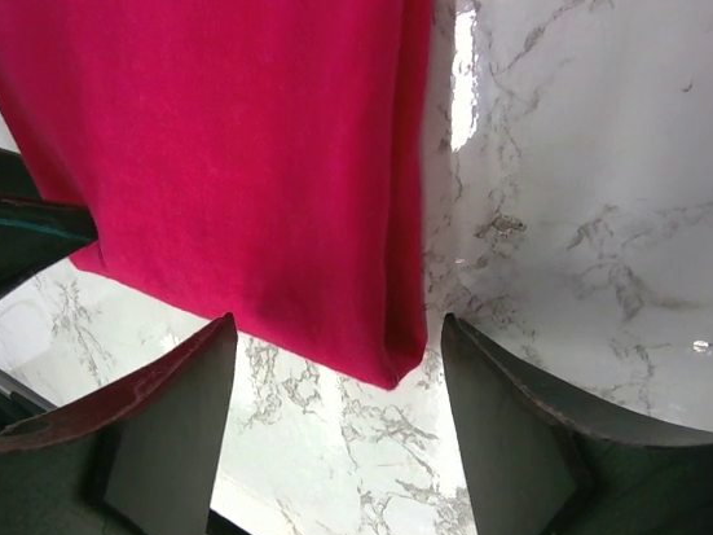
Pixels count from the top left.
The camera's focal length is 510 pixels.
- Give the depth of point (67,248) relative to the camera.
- 0.192 metres
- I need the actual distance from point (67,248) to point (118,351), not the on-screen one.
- 0.121 metres
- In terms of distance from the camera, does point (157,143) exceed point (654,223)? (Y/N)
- Y
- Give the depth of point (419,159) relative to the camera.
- 0.134 metres
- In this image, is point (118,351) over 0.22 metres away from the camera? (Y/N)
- Y
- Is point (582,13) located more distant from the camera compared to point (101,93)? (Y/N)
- N
